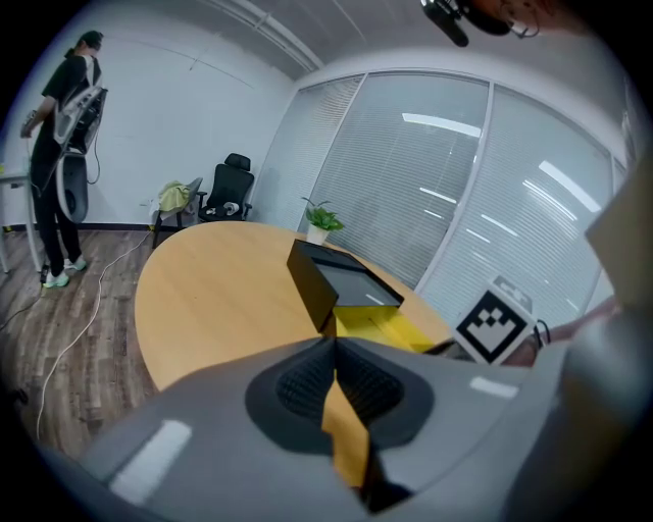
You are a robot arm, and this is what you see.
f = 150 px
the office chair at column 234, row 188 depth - 1708 millimetres
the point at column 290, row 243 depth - 638 millimetres
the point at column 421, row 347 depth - 260 millimetres
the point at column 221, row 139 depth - 1385 millimetres
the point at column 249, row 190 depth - 1876 millimetres
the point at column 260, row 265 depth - 364 millimetres
